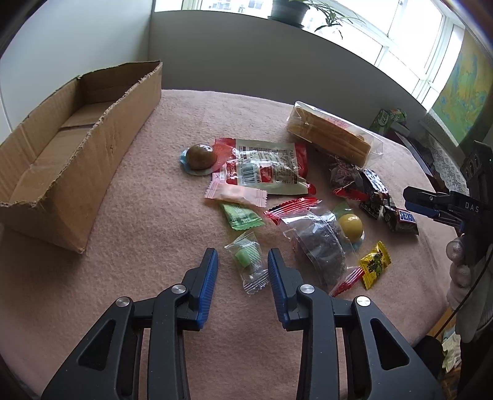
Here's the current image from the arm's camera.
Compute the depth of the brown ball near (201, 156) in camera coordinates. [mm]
~166 millimeters

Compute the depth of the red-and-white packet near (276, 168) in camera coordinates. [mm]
~174 millimeters

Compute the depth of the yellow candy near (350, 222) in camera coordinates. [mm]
~149 millimeters

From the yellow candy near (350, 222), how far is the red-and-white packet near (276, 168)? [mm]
~85 millimeters

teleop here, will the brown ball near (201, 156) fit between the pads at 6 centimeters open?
yes

